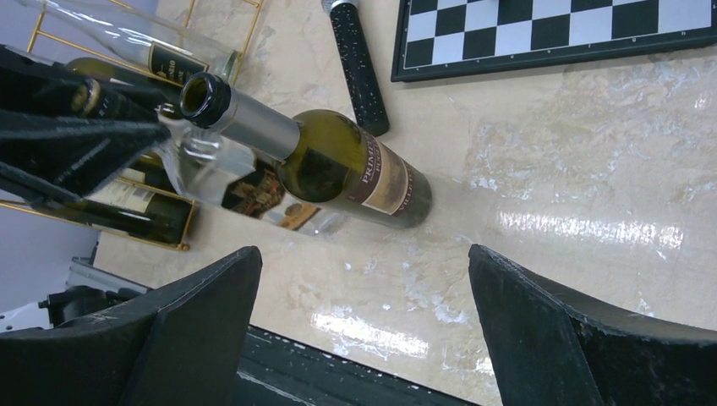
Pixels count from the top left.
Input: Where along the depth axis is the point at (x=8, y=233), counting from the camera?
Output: It's about 66 centimeters away.
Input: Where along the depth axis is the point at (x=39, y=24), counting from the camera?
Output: It's about 53 centimeters away.
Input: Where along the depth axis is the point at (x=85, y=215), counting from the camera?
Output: It's about 51 centimeters away.
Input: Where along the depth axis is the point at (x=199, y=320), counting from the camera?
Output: It's about 9 centimeters away.
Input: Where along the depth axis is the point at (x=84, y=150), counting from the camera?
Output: It's about 25 centimeters away.
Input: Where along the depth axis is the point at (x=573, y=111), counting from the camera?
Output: It's about 37 centimeters away.
